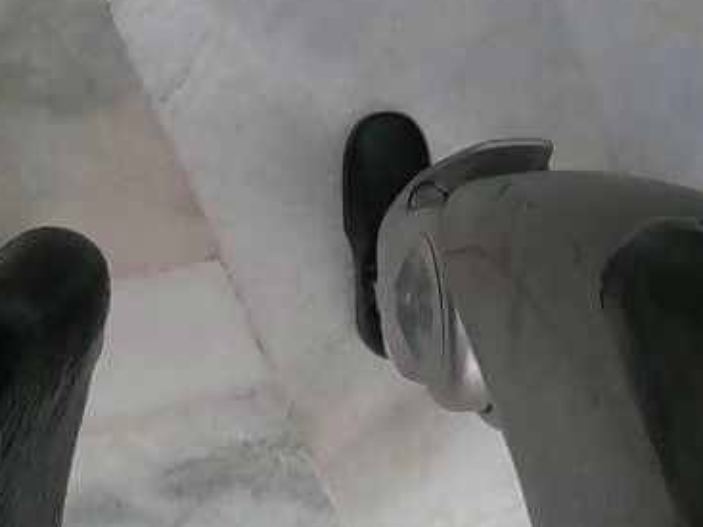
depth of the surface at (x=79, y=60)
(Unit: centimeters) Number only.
53.7
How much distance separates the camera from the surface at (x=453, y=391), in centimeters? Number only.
30.1
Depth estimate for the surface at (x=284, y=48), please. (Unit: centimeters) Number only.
55.0
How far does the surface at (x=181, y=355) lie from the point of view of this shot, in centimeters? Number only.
58.8
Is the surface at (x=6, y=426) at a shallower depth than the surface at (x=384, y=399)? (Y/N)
Y
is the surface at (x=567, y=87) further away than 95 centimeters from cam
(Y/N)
N
